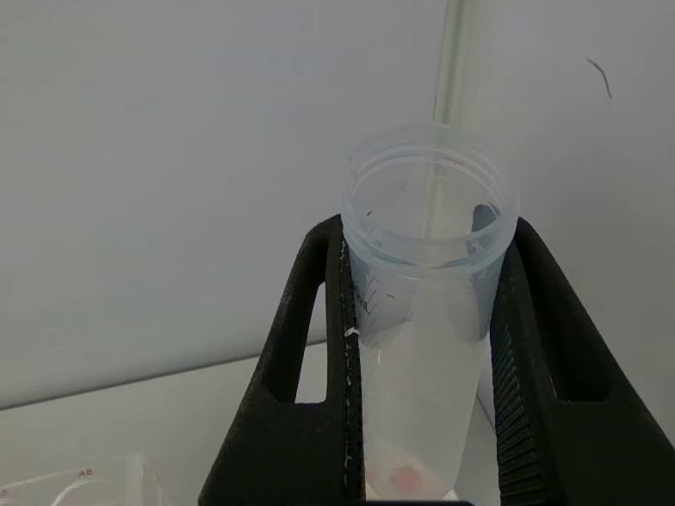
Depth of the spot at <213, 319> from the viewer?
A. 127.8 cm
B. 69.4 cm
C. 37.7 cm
C
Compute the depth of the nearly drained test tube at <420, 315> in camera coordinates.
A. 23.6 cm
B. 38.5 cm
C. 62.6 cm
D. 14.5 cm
D
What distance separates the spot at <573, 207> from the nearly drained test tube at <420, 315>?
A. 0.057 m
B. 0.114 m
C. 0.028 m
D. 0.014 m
B
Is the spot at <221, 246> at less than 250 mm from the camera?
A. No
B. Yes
A
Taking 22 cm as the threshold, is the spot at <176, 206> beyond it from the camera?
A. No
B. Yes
B
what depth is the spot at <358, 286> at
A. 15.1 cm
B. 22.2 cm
A
